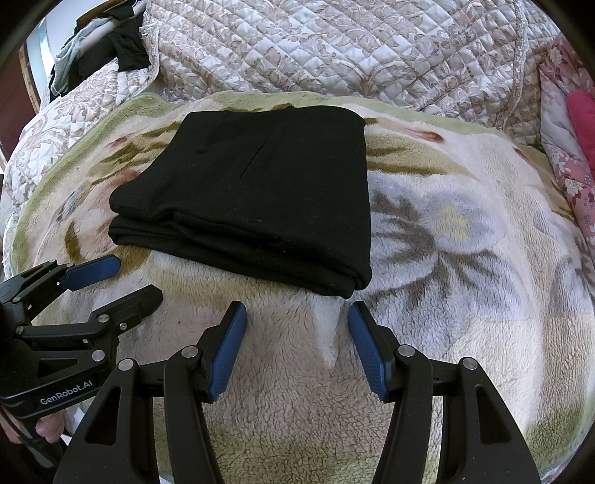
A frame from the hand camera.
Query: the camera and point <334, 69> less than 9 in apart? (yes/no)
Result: No
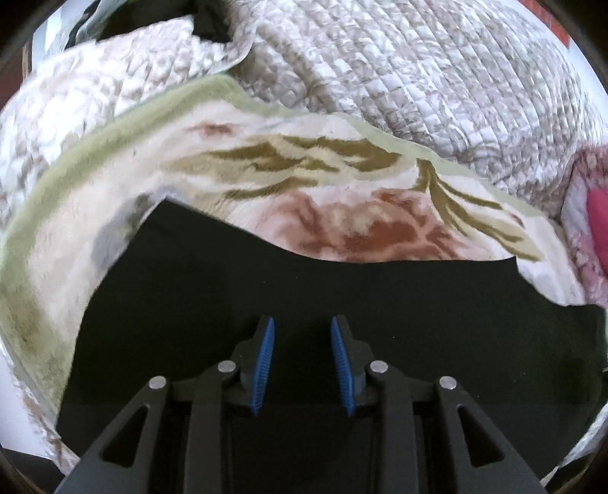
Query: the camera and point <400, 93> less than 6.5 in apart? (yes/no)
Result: No
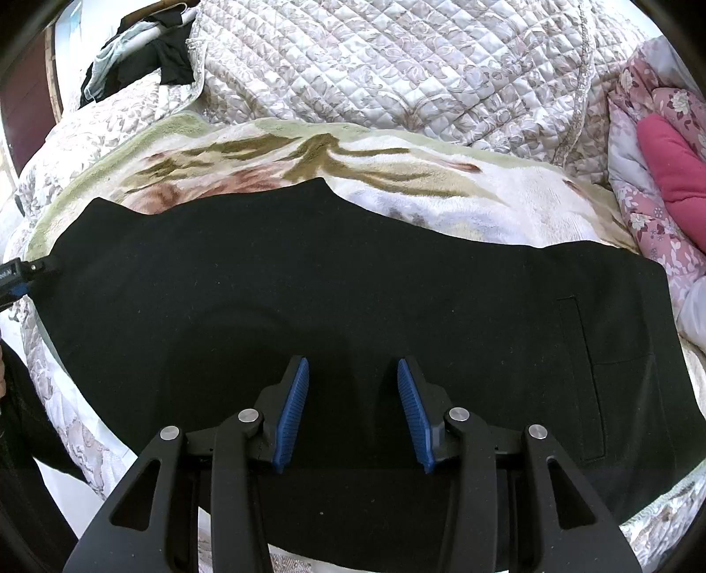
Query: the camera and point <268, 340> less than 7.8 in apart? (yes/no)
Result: Yes
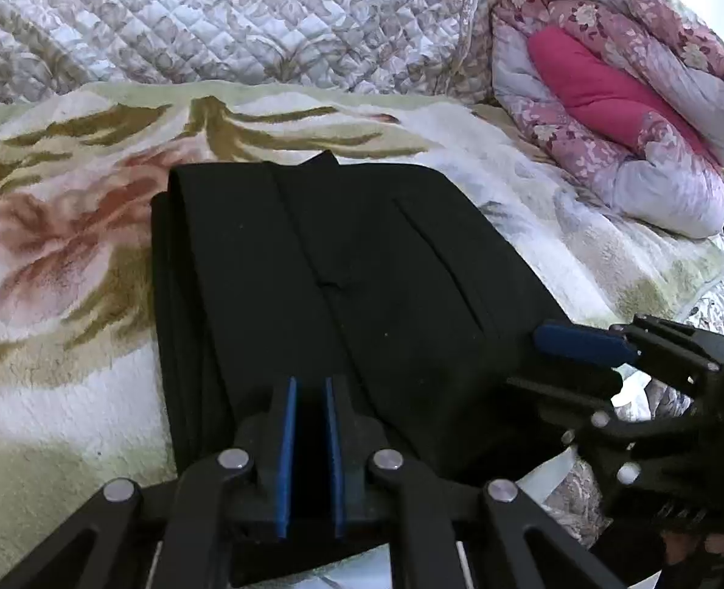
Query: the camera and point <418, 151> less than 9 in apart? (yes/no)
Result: No
